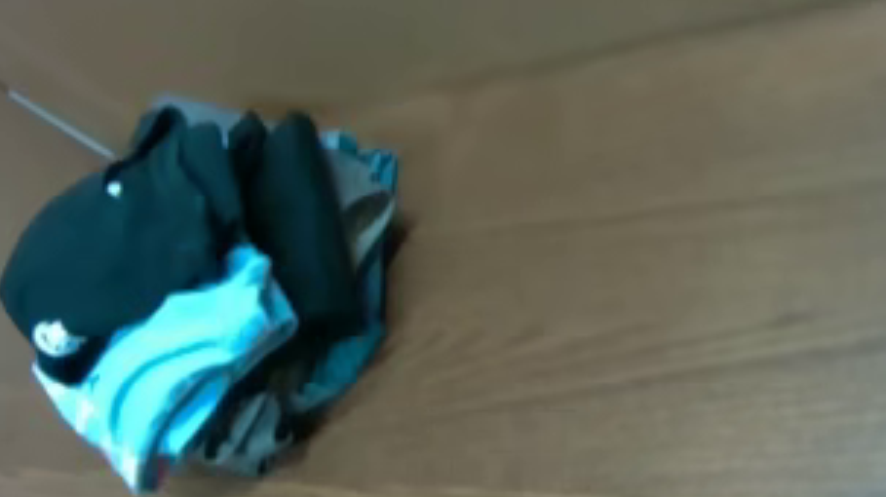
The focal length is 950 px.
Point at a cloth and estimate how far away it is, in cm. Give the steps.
Position in the image: (127, 241)
Edge pixels: (26, 334), (227, 156)
Apparent span = √((227 - 26)² + (334 - 156)²) = 268 px
Actual span ≈ 18.1 cm
Depth = focal length · actual span / apparent span = 950 · 18.1 / 268 = 64.2 cm
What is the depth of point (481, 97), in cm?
81.4
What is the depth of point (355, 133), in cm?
87.5
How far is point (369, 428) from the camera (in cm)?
68.8
